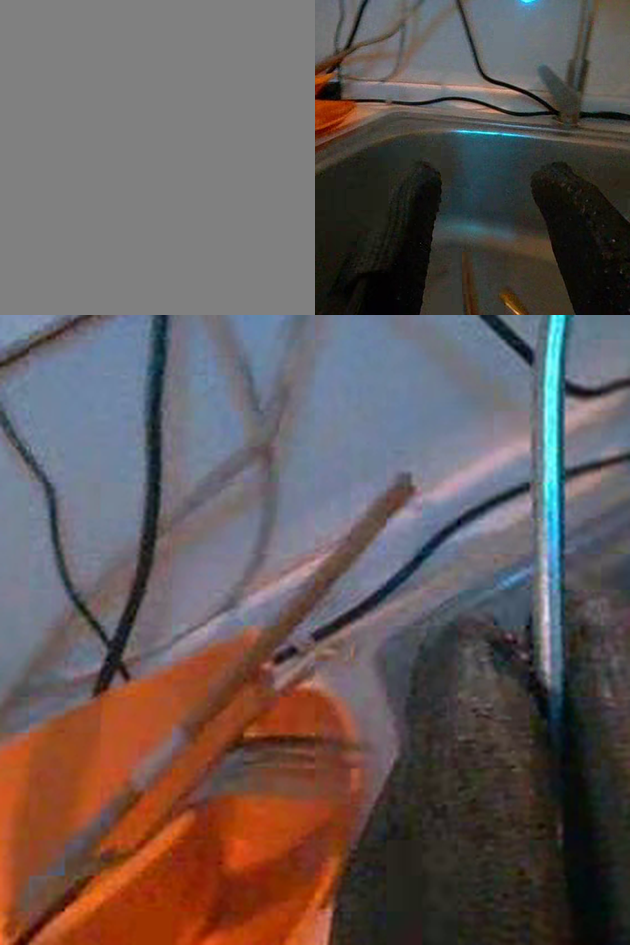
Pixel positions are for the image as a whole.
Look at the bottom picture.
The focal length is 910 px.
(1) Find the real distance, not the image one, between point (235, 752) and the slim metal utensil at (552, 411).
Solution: Point (235, 752) and the slim metal utensil at (552, 411) sit about 19.0 centimetres from each other.
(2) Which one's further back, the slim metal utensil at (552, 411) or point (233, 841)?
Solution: When the slim metal utensil at (552, 411) and point (233, 841) are compared by camera distance, the farther is point (233, 841).
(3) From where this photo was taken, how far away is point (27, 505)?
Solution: From the viewpoint of this photo, point (27, 505) is 46.8 centimetres away.
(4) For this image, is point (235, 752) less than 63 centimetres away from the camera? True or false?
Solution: true
